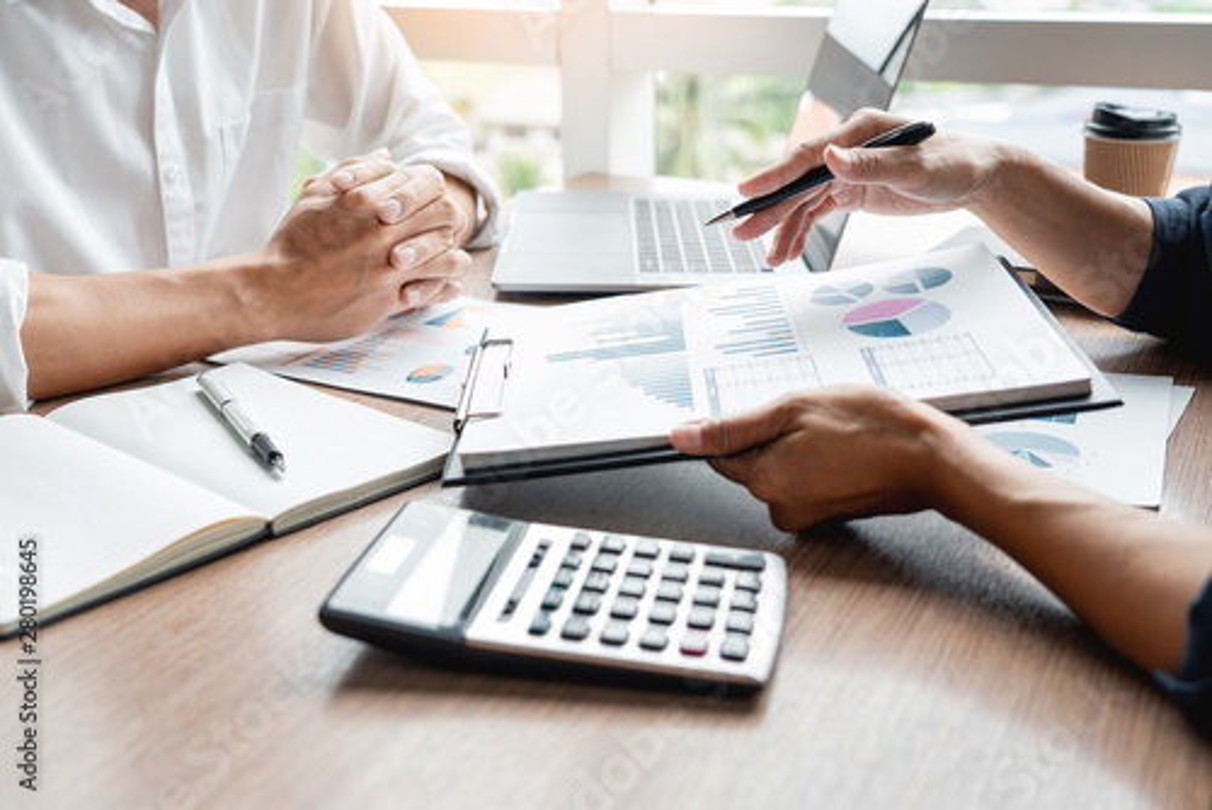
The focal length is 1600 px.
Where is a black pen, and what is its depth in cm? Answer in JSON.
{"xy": [825, 173], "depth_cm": 86.6}
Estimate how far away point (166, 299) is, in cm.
87.8
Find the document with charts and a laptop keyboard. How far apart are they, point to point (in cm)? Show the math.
Document with charts: pixel (762, 357), depth ≈ 76.9 cm
Laptop keyboard: pixel (689, 238), depth ≈ 108.5 cm
Offset across the image ≈ 9.2 cm
Depth offset = 108.5 - 76.9 = 31.6 cm
Total distance = √(offset across the image² + depth offset²) = √(9.2² + 31.6²) = 32.9 cm
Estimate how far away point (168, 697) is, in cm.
62.1
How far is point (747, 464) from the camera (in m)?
0.710
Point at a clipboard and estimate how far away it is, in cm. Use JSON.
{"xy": [653, 428], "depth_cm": 71.8}
